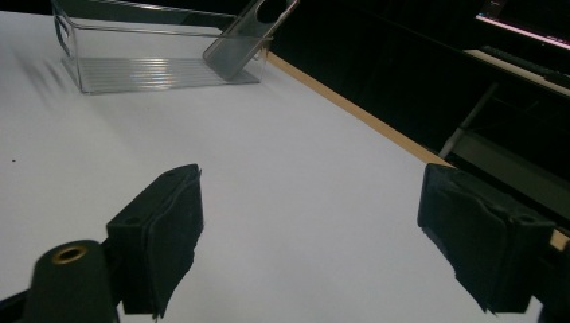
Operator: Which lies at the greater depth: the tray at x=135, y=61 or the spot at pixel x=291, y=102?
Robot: spot at pixel x=291, y=102
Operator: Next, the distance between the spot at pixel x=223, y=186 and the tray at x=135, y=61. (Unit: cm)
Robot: 19.2
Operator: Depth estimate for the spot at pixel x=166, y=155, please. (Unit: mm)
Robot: 274
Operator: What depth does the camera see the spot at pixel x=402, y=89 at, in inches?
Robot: 63.3
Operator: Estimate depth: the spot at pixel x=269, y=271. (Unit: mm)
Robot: 209
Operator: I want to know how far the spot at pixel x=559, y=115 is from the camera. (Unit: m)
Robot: 1.408
